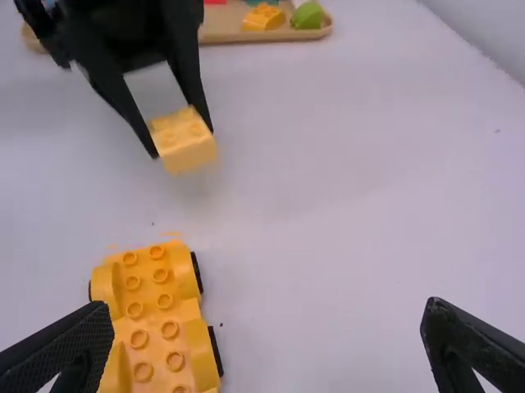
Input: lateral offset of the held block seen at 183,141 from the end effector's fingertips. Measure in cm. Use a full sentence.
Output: The lateral shift required before the jaws line up with the held block seen at 183,141 is 4.7 cm left.
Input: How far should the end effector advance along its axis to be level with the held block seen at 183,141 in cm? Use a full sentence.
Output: For the fingertips to be even with the held block seen at 183,141, the arm must advance 11.1 cm.
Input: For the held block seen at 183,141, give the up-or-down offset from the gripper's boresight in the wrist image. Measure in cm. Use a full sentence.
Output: The vertical component of the held block seen at 183,141's offset from the gripper axis, in the wrist image, is 2.3 cm up.
